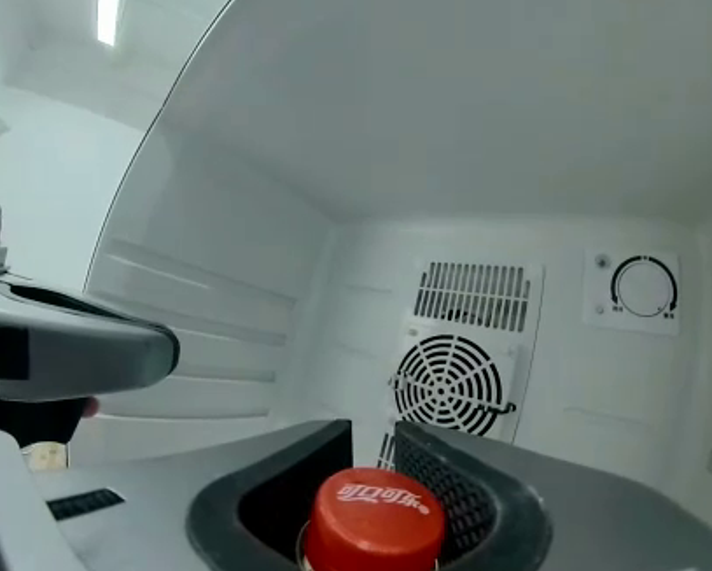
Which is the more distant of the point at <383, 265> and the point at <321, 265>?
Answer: the point at <321, 265>
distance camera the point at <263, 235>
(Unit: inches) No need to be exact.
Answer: It's roughly 9 in from the lens.
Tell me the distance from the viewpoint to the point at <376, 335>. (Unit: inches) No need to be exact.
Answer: 9 in from the camera.
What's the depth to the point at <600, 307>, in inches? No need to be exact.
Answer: Maybe 5 in.
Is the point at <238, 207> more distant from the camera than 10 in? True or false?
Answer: false
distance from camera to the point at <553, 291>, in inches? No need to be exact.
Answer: That's 6 in.
